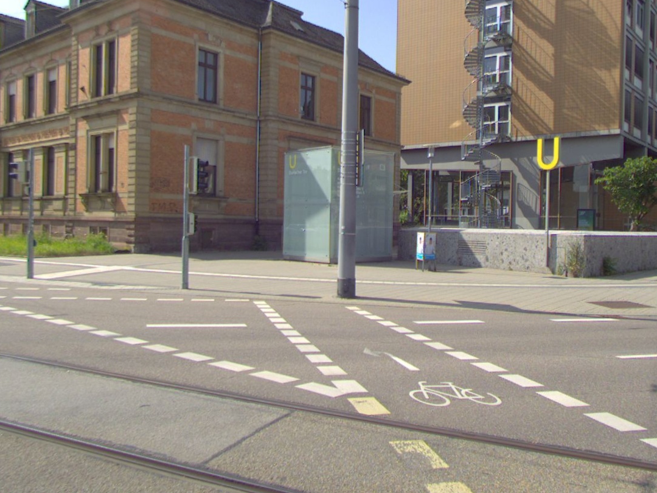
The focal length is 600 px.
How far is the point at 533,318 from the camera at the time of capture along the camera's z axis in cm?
1107

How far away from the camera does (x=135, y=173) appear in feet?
84.1

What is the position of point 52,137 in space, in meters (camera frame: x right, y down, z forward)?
(-14.72, -5.59, 32.36)

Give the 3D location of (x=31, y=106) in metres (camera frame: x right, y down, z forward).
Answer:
(-16.91, -7.69, 34.61)

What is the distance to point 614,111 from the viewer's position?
39054 mm

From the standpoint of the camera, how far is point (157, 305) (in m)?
11.4

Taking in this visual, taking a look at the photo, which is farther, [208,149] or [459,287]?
[208,149]

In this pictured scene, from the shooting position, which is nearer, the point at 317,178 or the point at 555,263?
the point at 555,263

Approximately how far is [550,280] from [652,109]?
119 ft

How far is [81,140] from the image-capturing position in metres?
28.7

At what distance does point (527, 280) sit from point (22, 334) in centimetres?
1364

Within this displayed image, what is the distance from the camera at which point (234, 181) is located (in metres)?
29.7

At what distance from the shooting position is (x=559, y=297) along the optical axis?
46.3 ft

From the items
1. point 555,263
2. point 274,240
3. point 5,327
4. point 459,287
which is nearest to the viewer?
point 5,327

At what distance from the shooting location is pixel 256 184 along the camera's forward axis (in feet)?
101

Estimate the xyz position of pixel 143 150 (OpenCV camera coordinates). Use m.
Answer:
(-7.87, -3.97, 25.82)

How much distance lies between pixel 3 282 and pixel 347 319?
9822 mm

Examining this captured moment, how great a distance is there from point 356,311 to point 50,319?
5.24 metres

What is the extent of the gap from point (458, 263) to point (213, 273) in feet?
31.7

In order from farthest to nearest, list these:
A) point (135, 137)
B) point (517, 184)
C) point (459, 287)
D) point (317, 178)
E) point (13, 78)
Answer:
point (517, 184) → point (13, 78) → point (135, 137) → point (317, 178) → point (459, 287)

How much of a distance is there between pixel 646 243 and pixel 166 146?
19.9 m

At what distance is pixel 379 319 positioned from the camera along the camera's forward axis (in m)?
10.3

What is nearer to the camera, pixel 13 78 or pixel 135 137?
pixel 135 137
